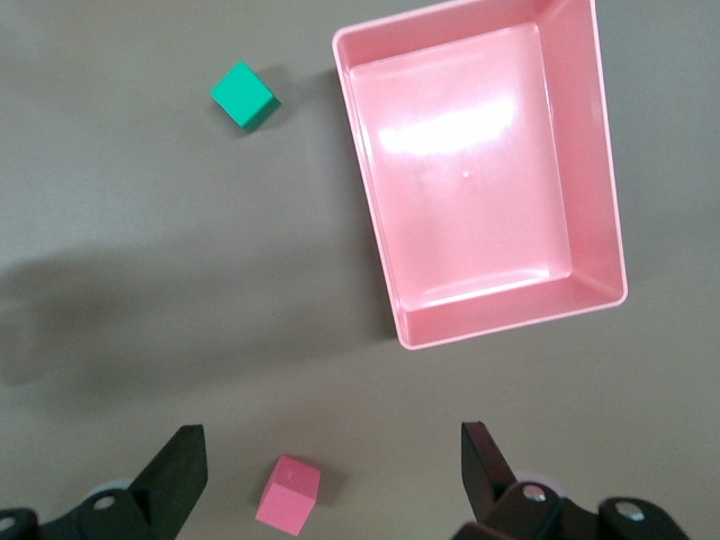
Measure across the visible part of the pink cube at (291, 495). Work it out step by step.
True size ≈ 6.7 cm
Endpoints: (265, 485), (314, 505)
Size in the image = √((314 − 265)² + (505 − 485)²) = 53 px
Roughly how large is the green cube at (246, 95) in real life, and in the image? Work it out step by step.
True size ≈ 5.1 cm
Endpoints: (227, 115), (262, 81)
Size in the image = √((262 − 227)² + (115 − 81)²) = 49 px
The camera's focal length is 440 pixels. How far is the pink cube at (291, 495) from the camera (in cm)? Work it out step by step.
Depth = focal length × true size ÷ size in the image = 440 × 6.7 ÷ 53 = 55.6 cm
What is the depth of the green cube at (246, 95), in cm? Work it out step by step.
Depth = focal length × true size ÷ size in the image = 440 × 5.1 ÷ 49 = 45.8 cm
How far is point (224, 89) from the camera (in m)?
0.457
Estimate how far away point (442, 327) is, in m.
0.487
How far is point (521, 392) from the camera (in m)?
0.575
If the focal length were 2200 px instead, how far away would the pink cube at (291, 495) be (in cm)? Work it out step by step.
Depth = focal length × true size ÷ size in the image = 2200 × 6.7 ÷ 53 = 278.1 cm
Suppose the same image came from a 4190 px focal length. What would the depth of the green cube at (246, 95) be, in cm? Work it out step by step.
Depth = focal length × true size ÷ size in the image = 4190 × 5.1 ÷ 49 = 436.1 cm
